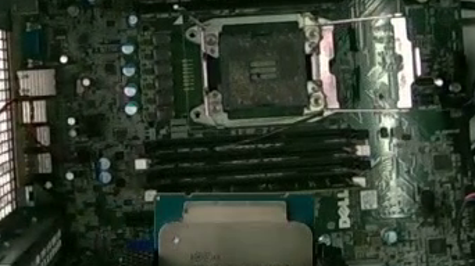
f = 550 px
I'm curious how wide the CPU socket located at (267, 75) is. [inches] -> About 3.4 inches, judging by the image.
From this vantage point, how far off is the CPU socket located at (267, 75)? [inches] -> 15.0 inches, roughly.
